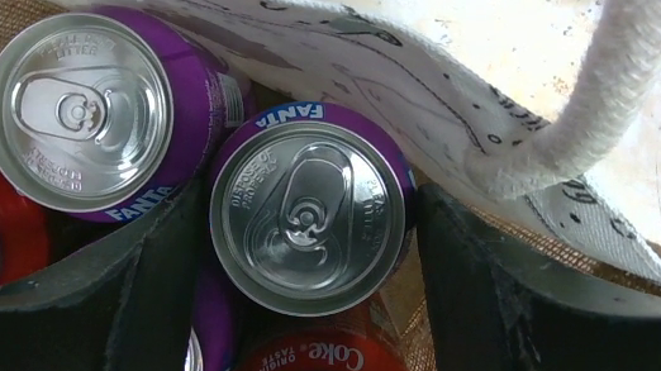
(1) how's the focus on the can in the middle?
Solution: fairly sharp and clear
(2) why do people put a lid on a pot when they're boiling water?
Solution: the lid traps heat and steam, so the water boils faster.
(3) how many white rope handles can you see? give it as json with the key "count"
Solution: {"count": 1}
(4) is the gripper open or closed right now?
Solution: partly open, around a can
